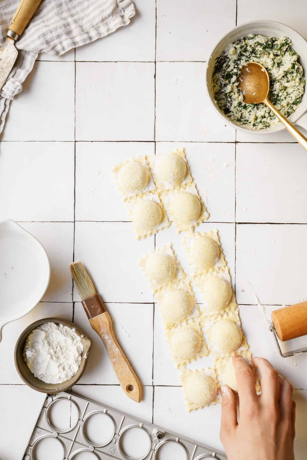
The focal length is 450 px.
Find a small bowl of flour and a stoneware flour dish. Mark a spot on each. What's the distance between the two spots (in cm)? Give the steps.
Small bowl of flour: pixel (51, 354), depth ≈ 54.9 cm
Stoneware flour dish: pixel (28, 372), depth ≈ 54.7 cm
Gap across the image ≈ 3.5 cm
Depth gap = 54.9 - 54.7 = 0.2 cm
Total distance = √(gap across the image² + depth gap²) = √(3.5² + 0.2²) = 3.5 cm
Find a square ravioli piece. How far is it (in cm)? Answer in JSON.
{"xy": [177, 303], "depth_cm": 55.6}
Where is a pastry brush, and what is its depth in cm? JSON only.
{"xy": [106, 330], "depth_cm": 56.0}
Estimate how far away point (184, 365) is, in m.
0.565
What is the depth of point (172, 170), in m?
0.555
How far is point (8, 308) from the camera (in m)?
0.540
